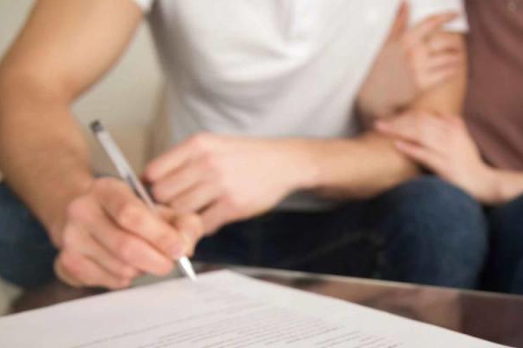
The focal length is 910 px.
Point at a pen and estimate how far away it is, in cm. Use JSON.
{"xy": [132, 181], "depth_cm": 64.0}
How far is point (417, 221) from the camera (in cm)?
67.3
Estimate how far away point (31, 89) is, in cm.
77.2
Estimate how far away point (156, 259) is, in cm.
59.9
